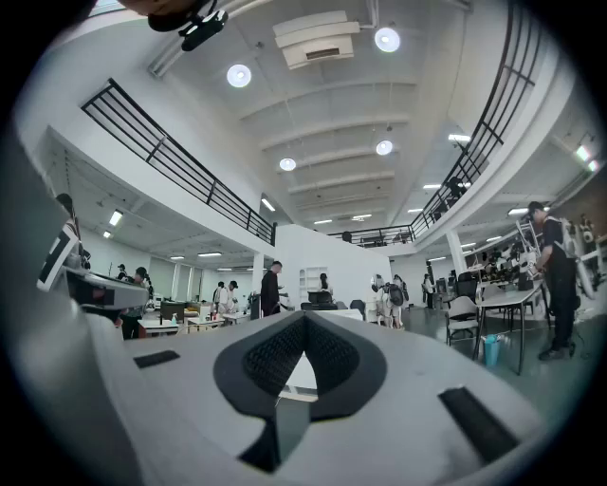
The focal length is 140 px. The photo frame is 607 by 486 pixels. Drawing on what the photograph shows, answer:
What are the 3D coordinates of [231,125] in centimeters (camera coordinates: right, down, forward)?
(-232.4, -363.7, 362.2)

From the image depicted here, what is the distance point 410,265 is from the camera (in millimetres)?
6466

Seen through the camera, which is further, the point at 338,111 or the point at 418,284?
the point at 418,284

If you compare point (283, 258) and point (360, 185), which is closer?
point (283, 258)

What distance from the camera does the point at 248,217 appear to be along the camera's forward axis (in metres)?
4.466

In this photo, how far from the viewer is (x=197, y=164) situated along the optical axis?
8.629 ft

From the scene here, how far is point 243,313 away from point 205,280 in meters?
6.554

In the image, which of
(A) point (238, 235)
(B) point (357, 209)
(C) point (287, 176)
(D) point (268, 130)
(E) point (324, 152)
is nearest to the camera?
(A) point (238, 235)

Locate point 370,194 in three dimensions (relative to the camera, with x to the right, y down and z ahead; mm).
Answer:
(3836, -2566, 7655)

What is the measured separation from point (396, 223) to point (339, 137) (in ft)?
25.672

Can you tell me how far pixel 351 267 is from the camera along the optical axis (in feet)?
15.016

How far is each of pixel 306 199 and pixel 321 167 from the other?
233.9 cm

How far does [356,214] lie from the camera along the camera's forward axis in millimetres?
9493

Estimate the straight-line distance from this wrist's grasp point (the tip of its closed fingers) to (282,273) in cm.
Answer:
513.1

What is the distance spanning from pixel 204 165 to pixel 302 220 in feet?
23.418

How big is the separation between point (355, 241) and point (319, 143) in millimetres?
4845

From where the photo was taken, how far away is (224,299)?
3686 mm

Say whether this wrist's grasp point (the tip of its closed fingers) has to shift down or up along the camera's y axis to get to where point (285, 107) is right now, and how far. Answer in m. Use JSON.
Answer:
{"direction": "up", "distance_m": 4.326}

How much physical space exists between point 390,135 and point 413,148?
1036 mm

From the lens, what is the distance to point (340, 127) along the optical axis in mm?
4229

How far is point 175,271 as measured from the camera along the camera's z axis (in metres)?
6.136

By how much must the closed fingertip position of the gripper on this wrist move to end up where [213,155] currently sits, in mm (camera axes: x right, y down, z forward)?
(-2485, -2358, 3145)

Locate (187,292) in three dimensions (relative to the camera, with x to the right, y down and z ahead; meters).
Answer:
(-6.690, 3.121, 6.588)

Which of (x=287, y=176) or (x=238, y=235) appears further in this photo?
(x=287, y=176)

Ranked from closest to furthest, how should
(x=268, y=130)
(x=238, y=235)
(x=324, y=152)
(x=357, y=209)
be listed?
(x=238, y=235), (x=268, y=130), (x=324, y=152), (x=357, y=209)

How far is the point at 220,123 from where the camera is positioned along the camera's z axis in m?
3.210

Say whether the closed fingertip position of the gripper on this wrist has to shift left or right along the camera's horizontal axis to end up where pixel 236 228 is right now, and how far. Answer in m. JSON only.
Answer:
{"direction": "left", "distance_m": 1.824}
